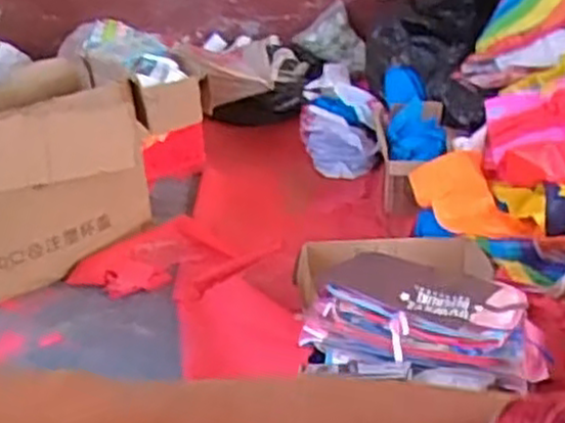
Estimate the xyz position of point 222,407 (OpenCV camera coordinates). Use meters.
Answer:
(-0.025, 0.083, 0.327)

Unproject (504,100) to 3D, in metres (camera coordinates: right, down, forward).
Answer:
(0.516, -0.259, 1.835)

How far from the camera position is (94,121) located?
1565 mm

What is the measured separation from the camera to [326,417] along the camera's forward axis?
332mm

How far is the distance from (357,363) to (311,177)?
0.837 m

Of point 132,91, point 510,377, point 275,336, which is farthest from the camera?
point 132,91

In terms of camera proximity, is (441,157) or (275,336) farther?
(441,157)

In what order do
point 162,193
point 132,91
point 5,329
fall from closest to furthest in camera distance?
point 5,329, point 132,91, point 162,193

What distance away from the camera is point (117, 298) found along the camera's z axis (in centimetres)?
154.0

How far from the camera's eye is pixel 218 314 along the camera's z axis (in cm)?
137.8

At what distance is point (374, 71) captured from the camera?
2.114m

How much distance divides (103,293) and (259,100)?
0.791 metres

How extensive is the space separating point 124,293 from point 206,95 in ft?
2.274

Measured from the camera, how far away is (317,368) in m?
1.203

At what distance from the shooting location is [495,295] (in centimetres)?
123.5

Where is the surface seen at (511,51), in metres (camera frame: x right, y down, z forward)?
(0.602, -0.423, 2.075)

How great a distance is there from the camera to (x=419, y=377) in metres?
1.160

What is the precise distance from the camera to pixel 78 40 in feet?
7.085

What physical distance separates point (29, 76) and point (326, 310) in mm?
850

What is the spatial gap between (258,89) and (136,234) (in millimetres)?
640

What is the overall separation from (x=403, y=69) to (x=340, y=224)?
477 mm

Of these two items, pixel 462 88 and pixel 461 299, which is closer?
pixel 461 299

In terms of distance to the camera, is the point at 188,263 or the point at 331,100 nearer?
the point at 188,263
